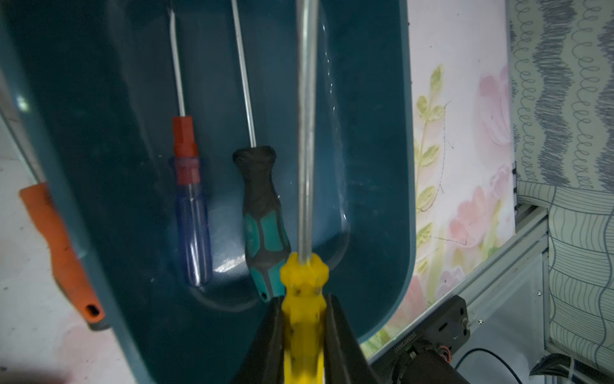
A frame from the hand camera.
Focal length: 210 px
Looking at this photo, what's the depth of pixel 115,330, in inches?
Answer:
3.5 in
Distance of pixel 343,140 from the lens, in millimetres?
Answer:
168 mm
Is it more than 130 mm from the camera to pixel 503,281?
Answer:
yes
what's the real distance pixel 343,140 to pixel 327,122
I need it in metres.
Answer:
0.019 m
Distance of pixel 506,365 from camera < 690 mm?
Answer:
yes
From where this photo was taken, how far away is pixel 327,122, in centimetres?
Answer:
16.1 cm
